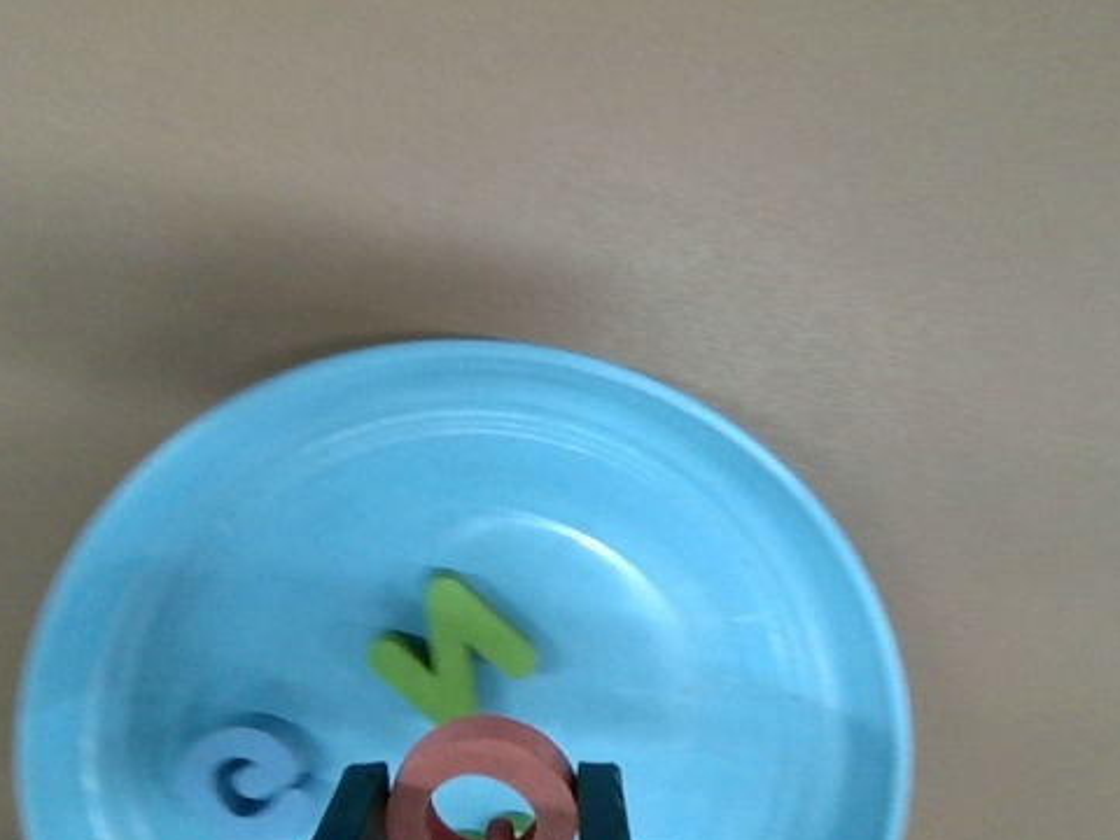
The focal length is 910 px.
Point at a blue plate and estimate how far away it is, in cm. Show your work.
Location: (698, 607)
Edges: (36, 635), (885, 621)
Span in pixels = sqrt((885 - 36)^2 + (635 - 621)^2) = 849 px
Real span: about 18.4 cm
Distance from the camera = focal length * real span / span in pixels = 910 * 18.4 / 849 = 19.7 cm
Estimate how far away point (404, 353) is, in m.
0.188
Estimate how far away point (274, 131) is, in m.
0.198
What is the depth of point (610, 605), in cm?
21.4
